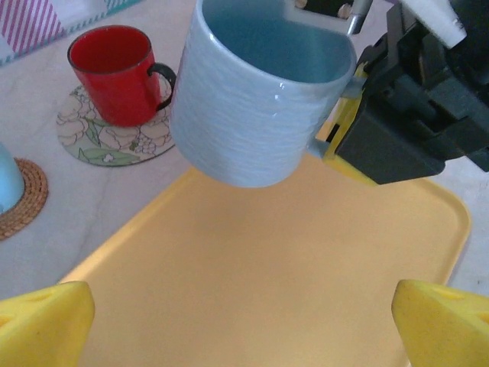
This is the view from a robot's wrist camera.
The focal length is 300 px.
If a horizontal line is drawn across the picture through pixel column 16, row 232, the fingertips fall below it.
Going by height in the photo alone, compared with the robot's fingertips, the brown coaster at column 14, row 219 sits higher.
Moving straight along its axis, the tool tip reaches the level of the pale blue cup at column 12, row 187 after 199 millimeters.
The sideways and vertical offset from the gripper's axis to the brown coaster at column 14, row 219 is 233 millimeters to the left and 94 millimeters down.
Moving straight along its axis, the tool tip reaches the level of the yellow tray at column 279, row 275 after 150 millimeters.
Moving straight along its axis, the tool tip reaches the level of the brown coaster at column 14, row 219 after 191 millimeters.
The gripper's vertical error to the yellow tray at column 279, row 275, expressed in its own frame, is 130 millimeters down.
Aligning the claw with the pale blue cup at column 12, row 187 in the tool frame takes 229 millimeters to the left and 61 millimeters down.
